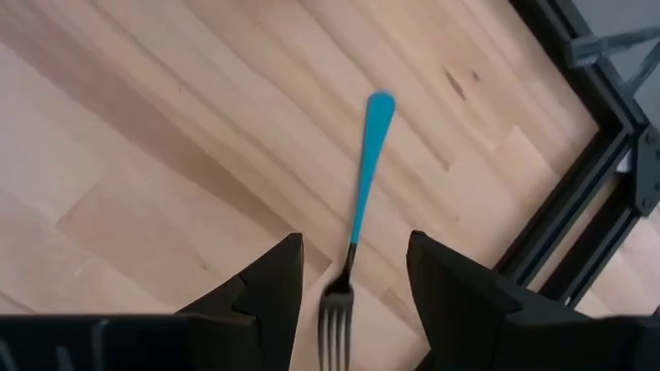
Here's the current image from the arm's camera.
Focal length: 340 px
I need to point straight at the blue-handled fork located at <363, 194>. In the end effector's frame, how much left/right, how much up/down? 15mm right; 36mm down
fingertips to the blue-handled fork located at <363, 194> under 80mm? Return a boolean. false
